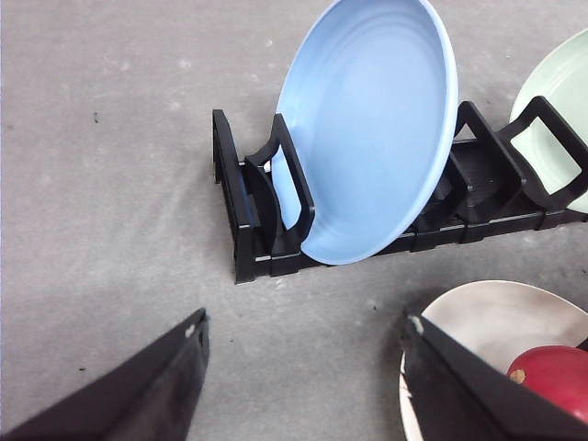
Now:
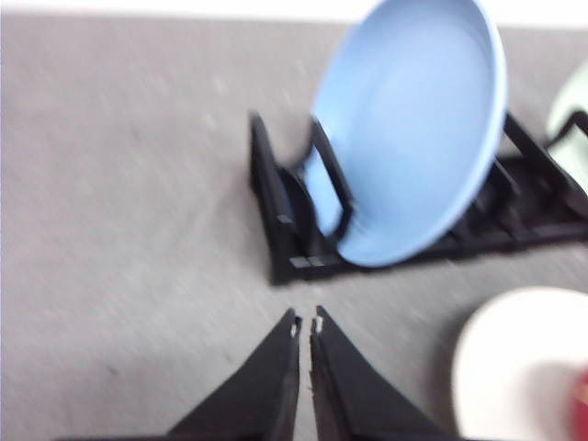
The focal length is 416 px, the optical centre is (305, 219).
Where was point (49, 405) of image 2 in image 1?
[20, 403]
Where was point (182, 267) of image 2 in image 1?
[147, 263]
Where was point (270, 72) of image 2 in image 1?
[237, 49]
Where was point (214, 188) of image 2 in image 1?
[179, 179]
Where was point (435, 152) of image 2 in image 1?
[391, 155]
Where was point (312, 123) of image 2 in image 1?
[277, 120]
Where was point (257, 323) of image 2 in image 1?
[221, 318]
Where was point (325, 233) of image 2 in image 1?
[288, 228]
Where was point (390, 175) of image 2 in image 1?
[350, 172]
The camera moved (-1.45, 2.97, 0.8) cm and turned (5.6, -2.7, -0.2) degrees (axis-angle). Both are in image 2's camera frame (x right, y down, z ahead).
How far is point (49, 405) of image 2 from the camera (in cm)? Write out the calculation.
Same point in image 1: (20, 403)
Lens distortion: small
Without the rotation = (20, 403) rotated by (-5.6, 2.7, 0.2) degrees = (34, 446)
Disparity in y = 446 - 405 = 41 px
Pixels from centre = 446 - 219 = 227 px
Depth = (focal length · move down - pixels from centre · move ahead) / disparity = (416 · 2.97 - 227 · 0.8) / 41 = (1235.52 - 181.6) / 41 = 1053.92 / 41 = 25.7 cm
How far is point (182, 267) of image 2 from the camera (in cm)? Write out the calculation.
Same point in image 1: (147, 263)
Lens distortion: small
Without the rotation = (147, 263) rotated by (-5.6, 2.7, 0.2) degrees = (167, 303)
Disparity in y = 303 - 267 = 36 px
Pixels from centre = 303 - 219 = 84 px
Depth = (focal length · move down - pixels from centre · move ahead) / disparity = (416 · 2.97 - 84 · 0.8) / 36 = (1235.52 - 67.2) / 36 = 1168.32 / 36 = 32.5 cm
